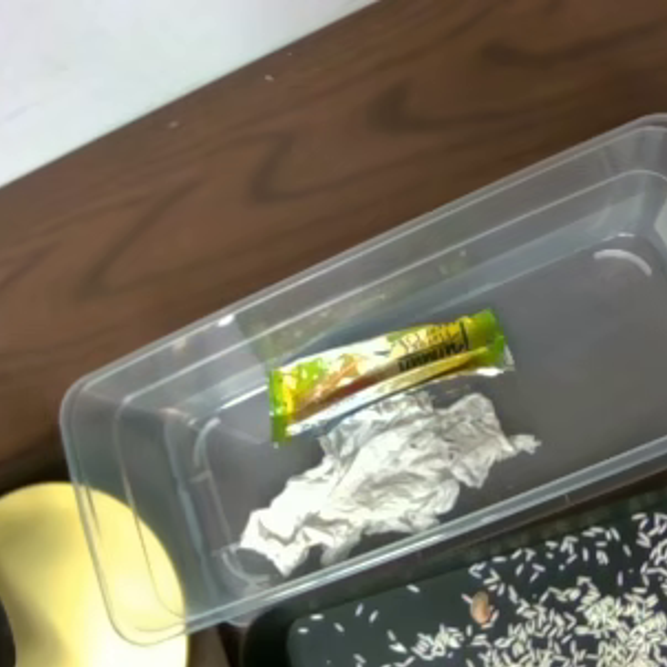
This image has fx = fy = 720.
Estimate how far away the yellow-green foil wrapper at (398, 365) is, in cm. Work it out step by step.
True span ≈ 13.3 cm
Edges: (271, 407), (502, 332)
Span in the image = √((502 − 271)² + (407 − 332)²) = 243 px
Depth = focal length × true span ÷ span in the image = 720 × 13.3 ÷ 243 = 39.4 cm
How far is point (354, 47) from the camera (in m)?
0.464
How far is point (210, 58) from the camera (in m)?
0.474
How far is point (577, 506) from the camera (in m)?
0.375
